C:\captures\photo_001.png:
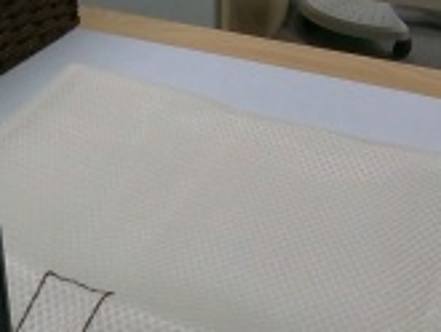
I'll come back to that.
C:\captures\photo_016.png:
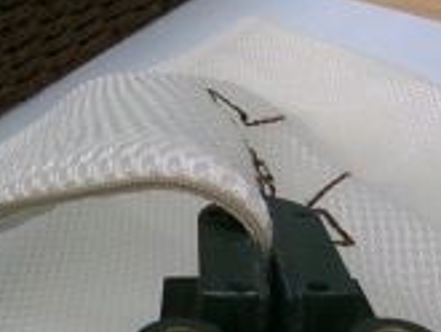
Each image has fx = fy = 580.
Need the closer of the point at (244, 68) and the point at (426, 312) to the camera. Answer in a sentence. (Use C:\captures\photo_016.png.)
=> For the point at (244, 68) versus the point at (426, 312), closer to the camera is the point at (426, 312).
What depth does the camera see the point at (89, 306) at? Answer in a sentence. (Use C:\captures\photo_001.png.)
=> Relative to the camera, the point at (89, 306) sits at a depth of 24.3 centimeters.
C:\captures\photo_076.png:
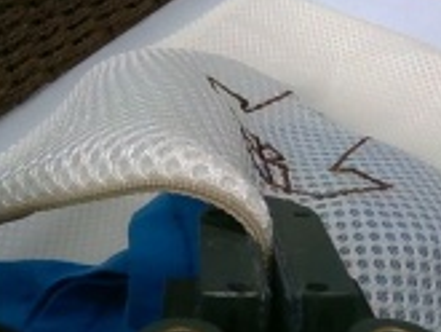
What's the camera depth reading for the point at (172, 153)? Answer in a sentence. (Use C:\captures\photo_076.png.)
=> The distance between the camera and the point at (172, 153) comes out to 10.4 centimeters.
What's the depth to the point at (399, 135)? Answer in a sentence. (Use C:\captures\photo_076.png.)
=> Measured from the camera, the point at (399, 135) is 28.7 centimeters away.
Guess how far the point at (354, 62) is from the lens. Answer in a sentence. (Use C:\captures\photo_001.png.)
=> Along the camera's viewing axis, the point at (354, 62) is 48.9 centimeters out.
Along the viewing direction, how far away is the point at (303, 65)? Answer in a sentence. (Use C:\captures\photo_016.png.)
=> The point at (303, 65) lies at roughly 35.1 centimeters from the camera.
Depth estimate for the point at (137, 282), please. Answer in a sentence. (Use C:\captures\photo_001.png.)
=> The camera sees the point at (137, 282) at a depth of 26.2 centimeters.
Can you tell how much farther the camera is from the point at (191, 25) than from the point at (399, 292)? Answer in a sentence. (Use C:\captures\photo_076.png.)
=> Depth-wise, the point at (191, 25) exceeds the point at (399, 292) by 24.8 centimeters.
